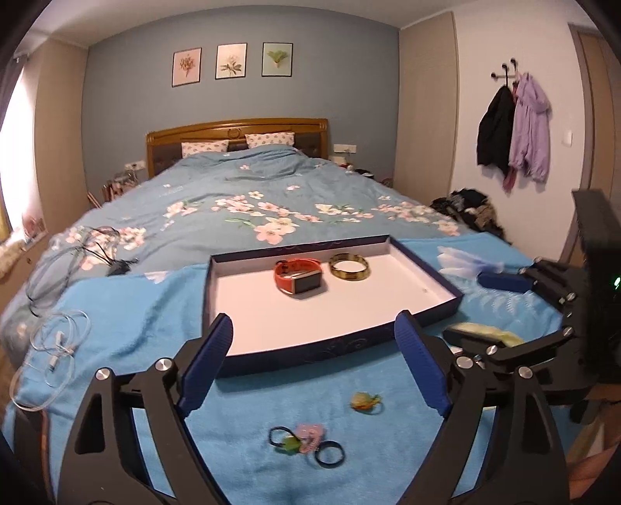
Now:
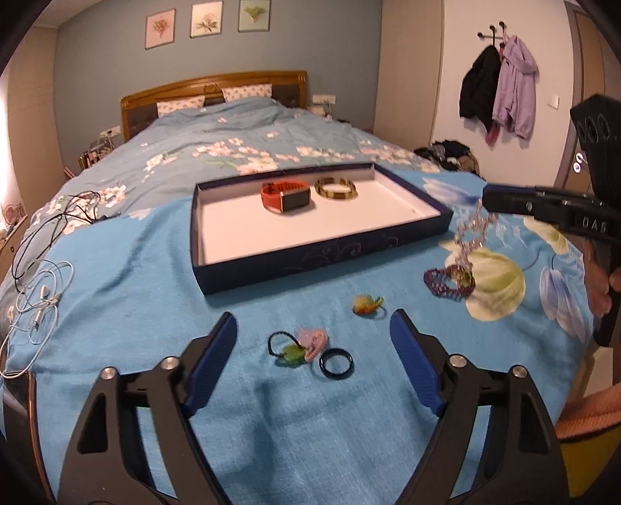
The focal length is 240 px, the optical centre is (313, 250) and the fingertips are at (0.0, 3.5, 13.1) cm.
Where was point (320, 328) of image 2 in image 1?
[317, 424]
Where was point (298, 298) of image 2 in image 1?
[302, 390]
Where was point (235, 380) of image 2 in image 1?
[237, 461]
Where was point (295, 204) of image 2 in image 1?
[307, 286]
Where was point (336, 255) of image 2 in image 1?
[341, 349]
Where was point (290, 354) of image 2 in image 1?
[288, 444]
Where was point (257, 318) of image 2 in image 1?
[262, 407]
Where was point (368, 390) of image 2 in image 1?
[355, 478]
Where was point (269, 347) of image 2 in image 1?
[270, 437]
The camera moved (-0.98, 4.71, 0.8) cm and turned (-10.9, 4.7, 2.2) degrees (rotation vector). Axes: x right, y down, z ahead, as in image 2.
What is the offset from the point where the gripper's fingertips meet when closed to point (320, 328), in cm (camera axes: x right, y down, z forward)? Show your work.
In image 1: (317, 424)
Lens distortion: too large to triangulate
Estimated depth: about 16.9 cm
Right of the camera: about 0.5 cm
Down from the camera: about 5.7 cm
From the fingertips = (right, down, depth) - fingertips = (0.5, 5.7, 16.9) - (0.0, 3.5, 13.1) = (0.5, 2.2, 3.8) cm
Between the fingers? no
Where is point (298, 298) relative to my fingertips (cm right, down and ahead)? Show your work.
In image 1: (302, 390)
Lens distortion: too large to triangulate
Estimated depth: about 19.1 cm
Right of the camera = (x - centre x) * depth / focal length = (298 - 313) * 19.1 / 240 = -1.2 cm
Down from the camera = (y - centre y) * depth / focal length = (298 - 250) * 19.1 / 240 = 3.8 cm
From the fingertips = (right, down, depth) - fingertips = (-1.2, 3.8, 19.1) - (0.0, 3.5, 13.1) = (-1.2, 0.3, 6.0) cm
Between the fingers? no
